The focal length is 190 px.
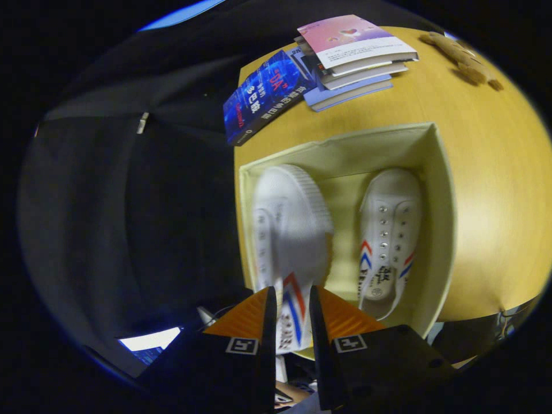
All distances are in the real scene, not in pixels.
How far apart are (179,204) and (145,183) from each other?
18.9 centimetres

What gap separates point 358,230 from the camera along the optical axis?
280 mm

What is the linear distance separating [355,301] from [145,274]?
0.742 metres

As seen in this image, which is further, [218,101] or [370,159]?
[218,101]

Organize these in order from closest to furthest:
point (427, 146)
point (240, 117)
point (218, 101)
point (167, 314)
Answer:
point (427, 146)
point (240, 117)
point (167, 314)
point (218, 101)

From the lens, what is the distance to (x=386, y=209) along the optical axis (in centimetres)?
21.2

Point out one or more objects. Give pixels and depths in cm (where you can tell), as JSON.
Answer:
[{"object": "blue book", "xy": [265, 95], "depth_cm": 33.9}, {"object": "storage box", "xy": [440, 190], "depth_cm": 11.9}, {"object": "yellow-wood table", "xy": [495, 172]}]

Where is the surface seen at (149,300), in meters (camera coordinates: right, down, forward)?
(-0.538, 0.426, 0.551)

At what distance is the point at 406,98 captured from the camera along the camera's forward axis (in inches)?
8.44

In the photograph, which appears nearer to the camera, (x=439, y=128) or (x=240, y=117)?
(x=439, y=128)

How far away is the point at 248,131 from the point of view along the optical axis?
1.372ft

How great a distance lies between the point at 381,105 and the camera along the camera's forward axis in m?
0.248

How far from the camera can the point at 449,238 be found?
0.313ft

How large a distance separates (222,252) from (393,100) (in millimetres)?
883

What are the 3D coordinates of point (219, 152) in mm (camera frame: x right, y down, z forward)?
(-291, -319, 894)

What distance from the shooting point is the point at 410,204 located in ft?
0.620

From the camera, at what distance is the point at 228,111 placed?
0.458 metres

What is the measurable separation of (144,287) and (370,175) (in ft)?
2.816
